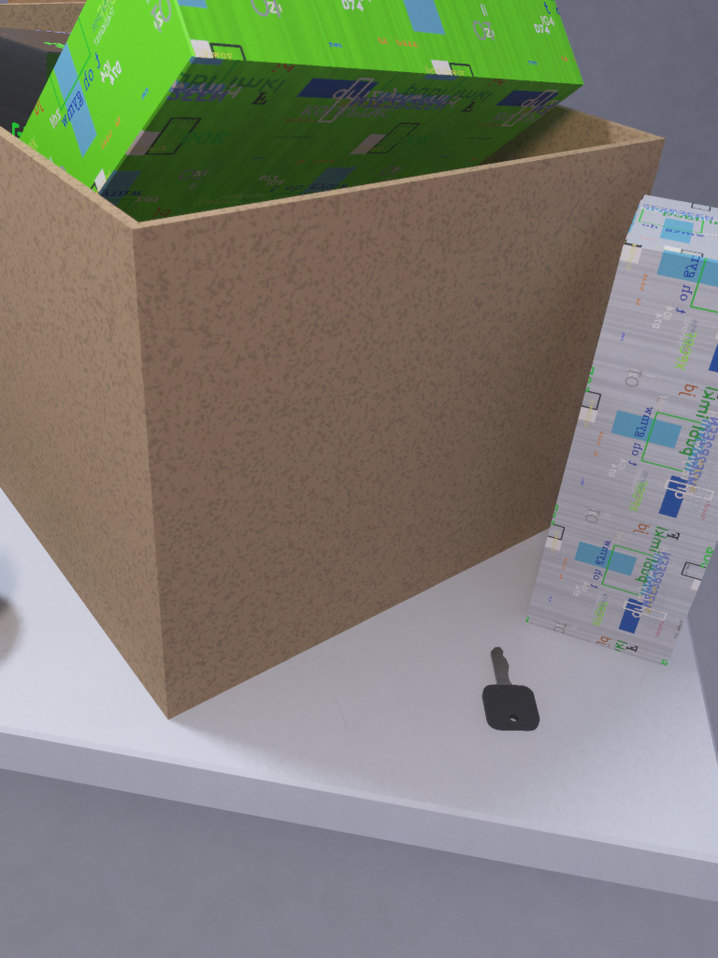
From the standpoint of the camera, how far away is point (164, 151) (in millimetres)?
335

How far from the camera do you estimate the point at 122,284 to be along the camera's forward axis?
0.28 meters

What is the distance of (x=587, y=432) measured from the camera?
383 mm

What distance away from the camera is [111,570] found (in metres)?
0.38

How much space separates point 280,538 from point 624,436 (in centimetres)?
15.3

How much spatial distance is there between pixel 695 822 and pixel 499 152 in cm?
33.9

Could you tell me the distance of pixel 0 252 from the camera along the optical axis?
0.37 meters

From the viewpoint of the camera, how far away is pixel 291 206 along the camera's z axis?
0.951ft

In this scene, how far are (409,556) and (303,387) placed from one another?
13.6cm

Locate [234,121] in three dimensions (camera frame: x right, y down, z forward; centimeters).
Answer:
(-4.7, -13.3, 33.0)

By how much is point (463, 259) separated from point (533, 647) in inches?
7.74

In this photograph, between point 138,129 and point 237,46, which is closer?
point 237,46

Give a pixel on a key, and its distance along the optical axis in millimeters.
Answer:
[509, 700], 407 millimeters

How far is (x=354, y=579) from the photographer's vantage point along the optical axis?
0.42 metres

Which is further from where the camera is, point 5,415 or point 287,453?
point 5,415

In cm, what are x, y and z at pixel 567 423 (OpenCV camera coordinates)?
(11.1, -3.0, 47.2)

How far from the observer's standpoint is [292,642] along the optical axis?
0.41 m

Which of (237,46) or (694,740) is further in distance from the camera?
(694,740)
